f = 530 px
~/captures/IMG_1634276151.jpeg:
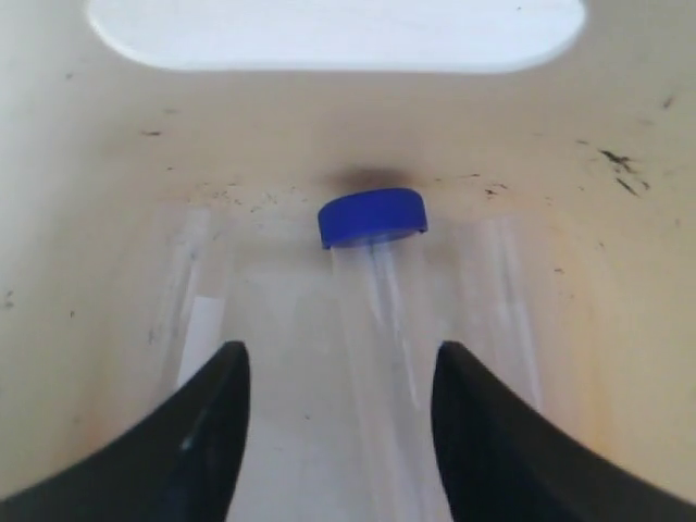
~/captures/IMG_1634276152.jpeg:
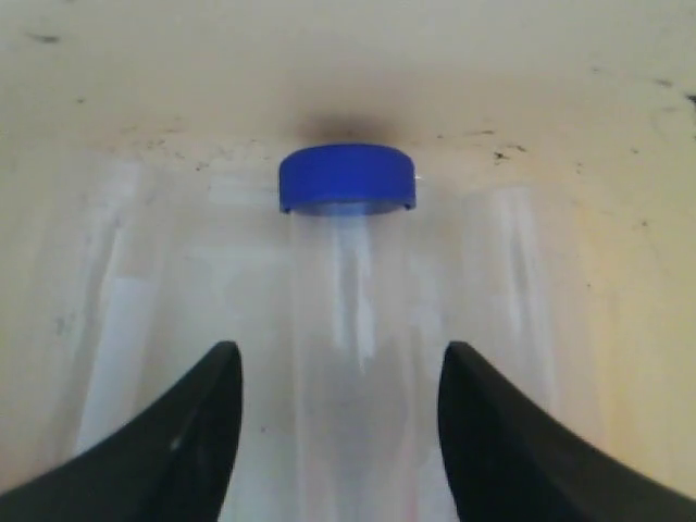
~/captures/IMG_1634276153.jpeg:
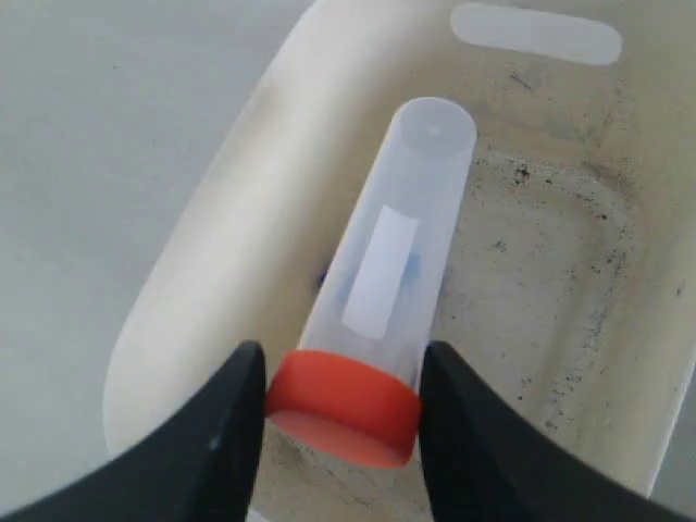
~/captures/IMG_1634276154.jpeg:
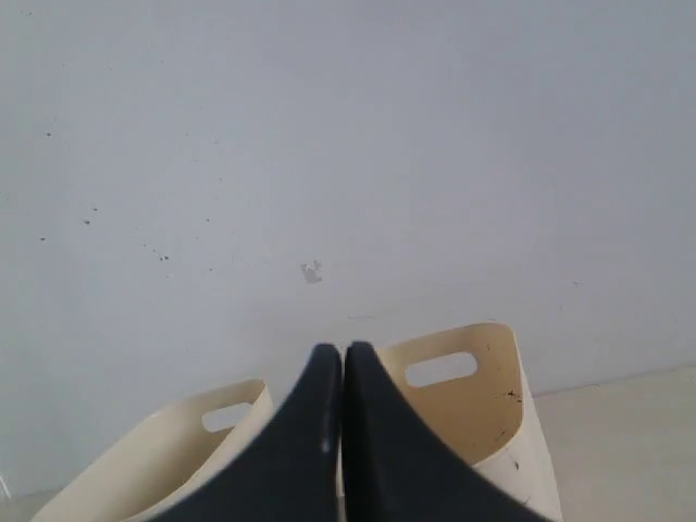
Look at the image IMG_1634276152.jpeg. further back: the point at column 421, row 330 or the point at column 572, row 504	The point at column 421, row 330
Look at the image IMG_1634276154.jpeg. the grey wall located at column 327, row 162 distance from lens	26.0 inches
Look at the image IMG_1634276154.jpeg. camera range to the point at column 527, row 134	23.3 inches
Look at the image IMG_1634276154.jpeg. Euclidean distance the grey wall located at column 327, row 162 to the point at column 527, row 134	9.2 inches
